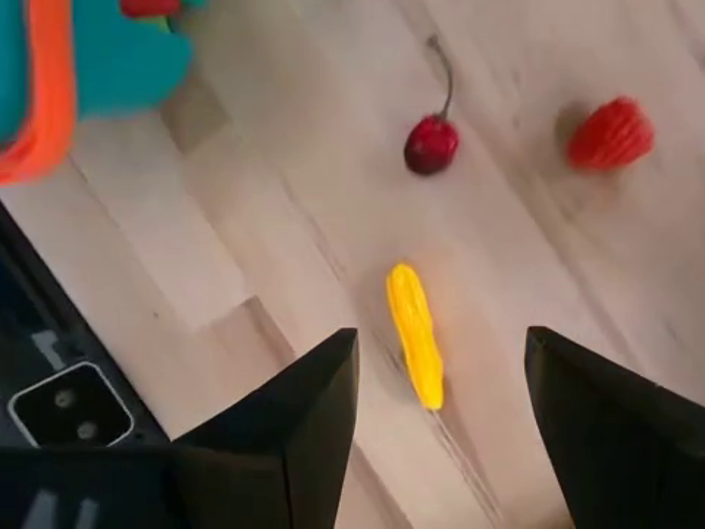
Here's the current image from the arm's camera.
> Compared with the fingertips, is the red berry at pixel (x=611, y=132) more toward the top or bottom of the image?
Top
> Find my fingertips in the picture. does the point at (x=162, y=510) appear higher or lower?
Lower
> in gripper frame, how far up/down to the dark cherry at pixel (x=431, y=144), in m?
up by 0.035
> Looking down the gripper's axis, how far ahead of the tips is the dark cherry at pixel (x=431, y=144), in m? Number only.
0.087
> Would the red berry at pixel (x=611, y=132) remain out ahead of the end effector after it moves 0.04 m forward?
Yep
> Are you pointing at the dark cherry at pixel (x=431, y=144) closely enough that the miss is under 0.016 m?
Nope
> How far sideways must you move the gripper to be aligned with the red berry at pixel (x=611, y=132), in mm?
right by 61
